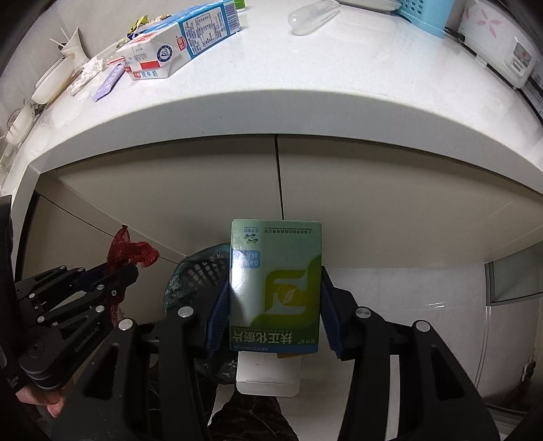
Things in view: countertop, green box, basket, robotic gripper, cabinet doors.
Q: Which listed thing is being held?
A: Box
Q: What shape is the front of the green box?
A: The front of the green box is rectangular.
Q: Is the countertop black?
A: No, it's white.
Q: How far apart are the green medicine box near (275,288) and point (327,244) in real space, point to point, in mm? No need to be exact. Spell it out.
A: three hundred sixty millimetres
